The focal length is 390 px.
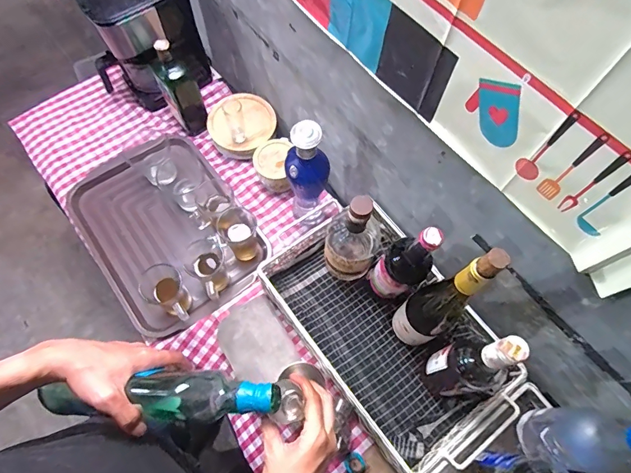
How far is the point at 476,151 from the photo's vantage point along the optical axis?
0.465 m

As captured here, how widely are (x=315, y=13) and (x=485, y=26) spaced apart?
11.64 inches

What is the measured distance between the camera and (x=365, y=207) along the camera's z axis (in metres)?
0.558

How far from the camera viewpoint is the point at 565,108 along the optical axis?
1.149 feet

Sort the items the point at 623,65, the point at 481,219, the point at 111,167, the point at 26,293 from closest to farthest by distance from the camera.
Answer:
the point at 623,65 → the point at 481,219 → the point at 111,167 → the point at 26,293

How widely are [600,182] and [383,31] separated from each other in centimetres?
30.0

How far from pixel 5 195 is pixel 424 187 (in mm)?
1742

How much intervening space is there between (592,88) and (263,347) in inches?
22.69

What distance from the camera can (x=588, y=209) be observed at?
38.6 cm

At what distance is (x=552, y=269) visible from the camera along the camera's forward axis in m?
0.474

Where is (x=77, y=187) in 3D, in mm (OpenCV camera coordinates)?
(-518, -107, 853)

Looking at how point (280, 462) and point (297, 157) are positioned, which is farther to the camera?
point (297, 157)

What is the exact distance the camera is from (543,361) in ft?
1.989

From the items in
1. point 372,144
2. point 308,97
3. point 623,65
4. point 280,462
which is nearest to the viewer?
point 623,65

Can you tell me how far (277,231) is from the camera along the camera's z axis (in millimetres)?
835

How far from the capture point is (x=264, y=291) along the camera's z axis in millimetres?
736

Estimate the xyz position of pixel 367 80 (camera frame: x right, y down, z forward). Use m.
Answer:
(0.074, -0.222, 0.557)

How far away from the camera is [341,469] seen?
62.3 cm

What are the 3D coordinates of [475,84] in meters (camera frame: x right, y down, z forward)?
(0.169, -0.161, 0.415)

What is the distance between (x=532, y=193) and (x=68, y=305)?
156.9 cm

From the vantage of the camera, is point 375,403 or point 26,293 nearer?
point 375,403

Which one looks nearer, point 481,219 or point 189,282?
point 481,219

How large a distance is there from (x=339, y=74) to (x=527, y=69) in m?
0.319
